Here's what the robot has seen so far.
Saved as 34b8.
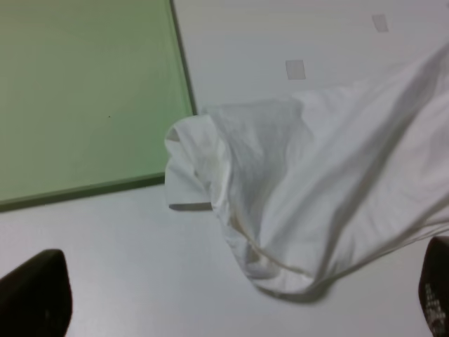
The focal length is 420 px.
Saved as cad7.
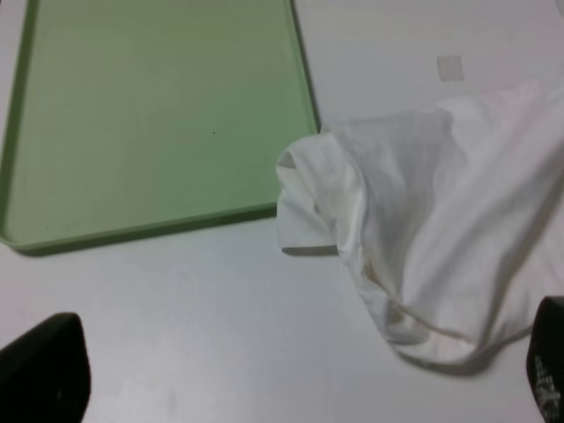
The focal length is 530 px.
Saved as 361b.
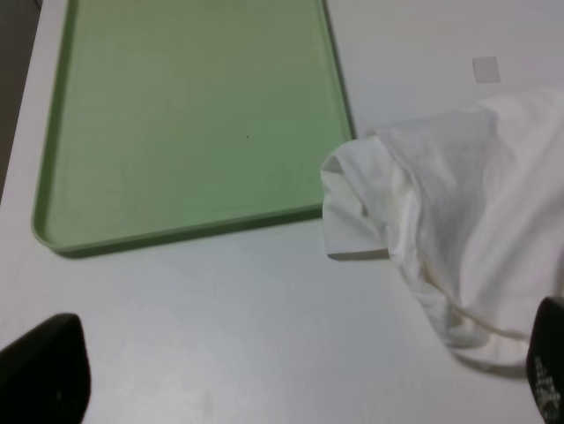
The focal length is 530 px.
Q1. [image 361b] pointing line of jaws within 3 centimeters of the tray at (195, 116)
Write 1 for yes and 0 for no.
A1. 0

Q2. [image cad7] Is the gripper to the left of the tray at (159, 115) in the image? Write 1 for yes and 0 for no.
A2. 0

